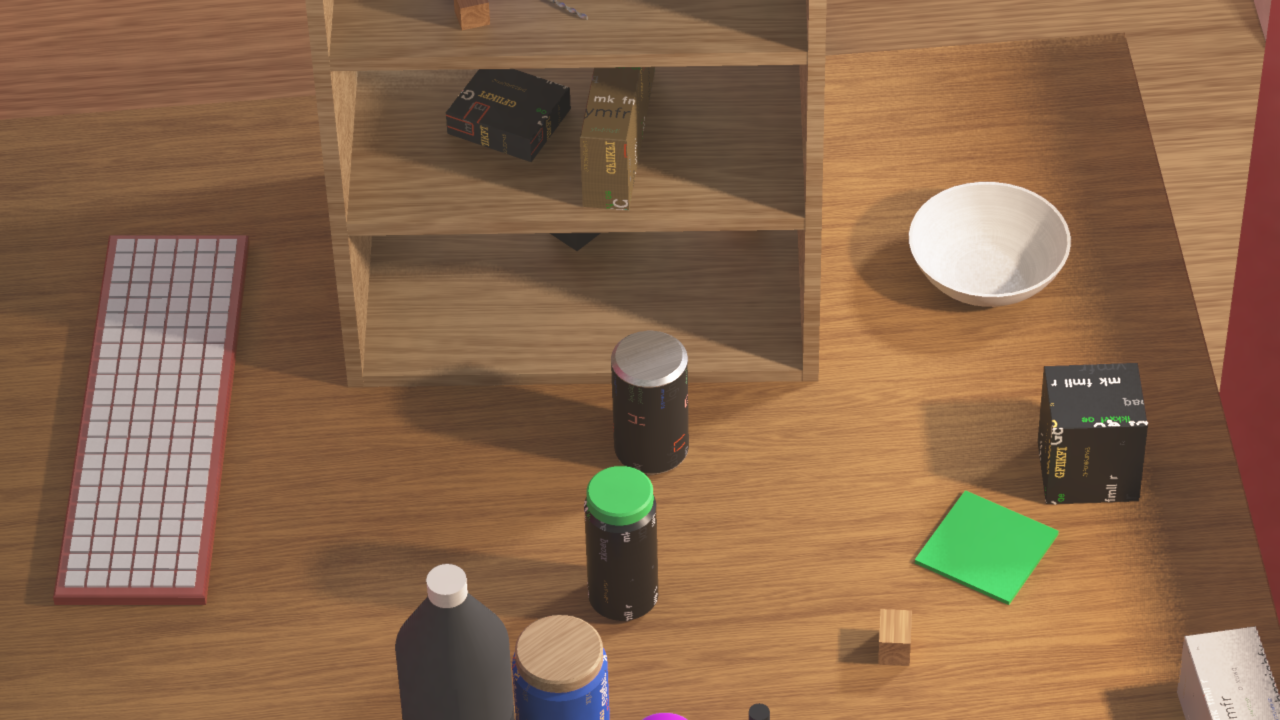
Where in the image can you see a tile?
[986, 547]

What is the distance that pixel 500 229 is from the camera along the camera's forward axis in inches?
132.12

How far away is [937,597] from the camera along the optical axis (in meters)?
3.325

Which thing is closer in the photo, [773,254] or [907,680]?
[907,680]

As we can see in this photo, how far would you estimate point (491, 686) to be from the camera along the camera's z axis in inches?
117.75

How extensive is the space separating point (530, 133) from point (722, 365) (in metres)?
0.285

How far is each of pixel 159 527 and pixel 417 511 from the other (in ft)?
0.734

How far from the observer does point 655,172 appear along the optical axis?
3387 millimetres

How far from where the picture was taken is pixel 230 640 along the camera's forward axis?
10.853 ft

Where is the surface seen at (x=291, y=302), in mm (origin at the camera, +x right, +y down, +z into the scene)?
(-320, -53, 3576)

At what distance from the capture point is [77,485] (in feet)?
11.193

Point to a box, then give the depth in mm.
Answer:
(1092, 433), 3325 mm

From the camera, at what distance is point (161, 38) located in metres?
5.129

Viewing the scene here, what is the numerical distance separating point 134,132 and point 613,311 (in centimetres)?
52.8

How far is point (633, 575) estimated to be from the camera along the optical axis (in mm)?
3265

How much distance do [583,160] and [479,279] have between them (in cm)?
28.9

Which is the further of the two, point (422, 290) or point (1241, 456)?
point (1241, 456)

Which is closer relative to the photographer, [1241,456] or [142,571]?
[142,571]

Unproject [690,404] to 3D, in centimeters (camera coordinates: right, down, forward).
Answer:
(4.5, 4.0, 348.1)
